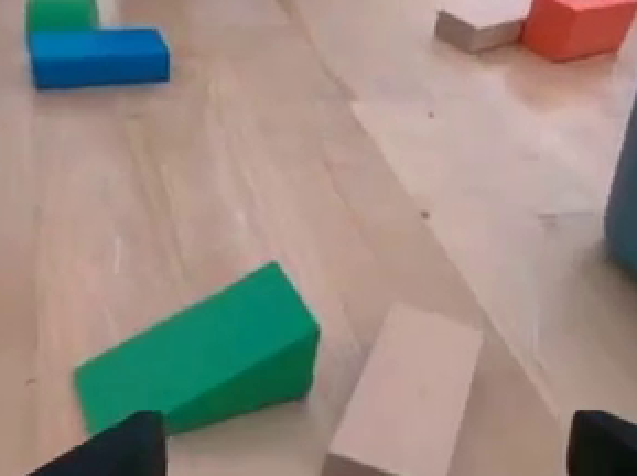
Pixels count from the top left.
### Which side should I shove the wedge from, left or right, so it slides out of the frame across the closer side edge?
right

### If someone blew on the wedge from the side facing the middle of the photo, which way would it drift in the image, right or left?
left

